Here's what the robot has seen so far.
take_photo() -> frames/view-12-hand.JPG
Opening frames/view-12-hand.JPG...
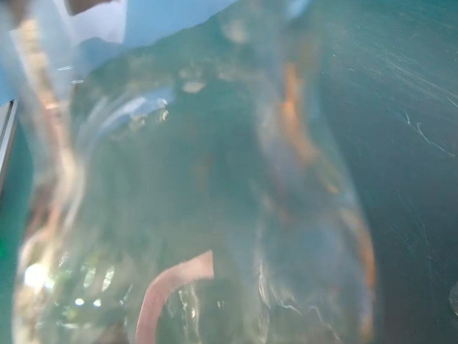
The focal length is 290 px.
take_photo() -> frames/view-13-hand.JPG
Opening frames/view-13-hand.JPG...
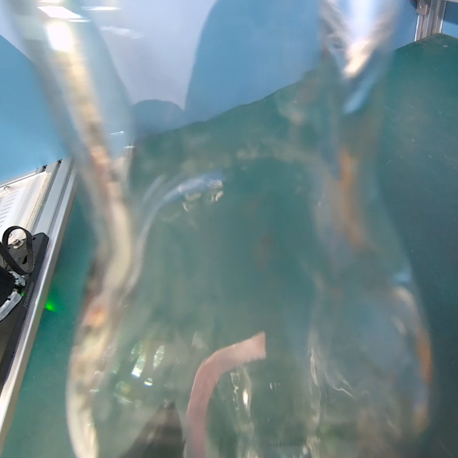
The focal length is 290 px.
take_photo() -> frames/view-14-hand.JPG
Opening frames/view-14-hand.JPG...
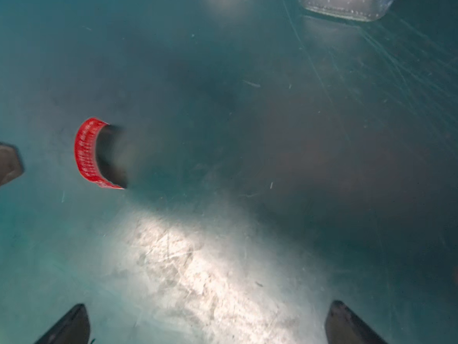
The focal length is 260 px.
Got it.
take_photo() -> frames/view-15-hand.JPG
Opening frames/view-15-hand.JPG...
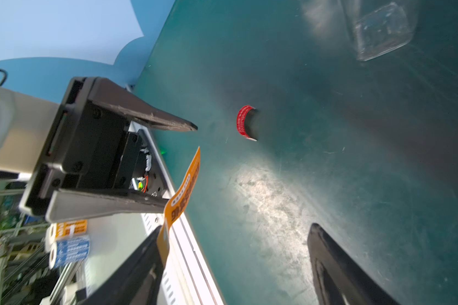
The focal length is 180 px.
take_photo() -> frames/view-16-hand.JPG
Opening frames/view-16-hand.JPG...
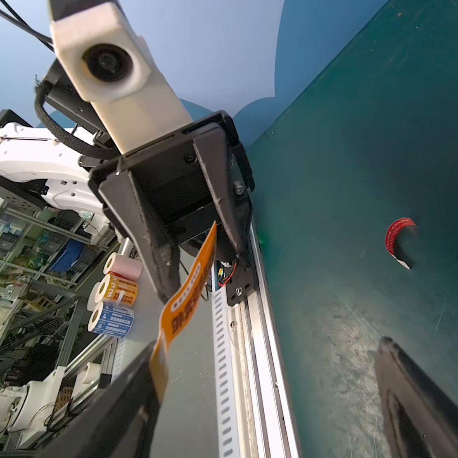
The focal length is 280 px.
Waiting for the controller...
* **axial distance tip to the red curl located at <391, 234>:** 23 centimetres.
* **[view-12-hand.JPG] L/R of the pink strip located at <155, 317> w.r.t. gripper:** Left.
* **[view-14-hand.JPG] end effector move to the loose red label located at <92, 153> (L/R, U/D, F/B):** Left: 9 centimetres / up: 0 centimetres / forward: 13 centimetres.
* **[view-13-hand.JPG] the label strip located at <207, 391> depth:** 23 centimetres.
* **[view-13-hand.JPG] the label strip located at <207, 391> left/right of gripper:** Left.
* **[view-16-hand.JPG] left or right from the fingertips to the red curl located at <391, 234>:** Right.
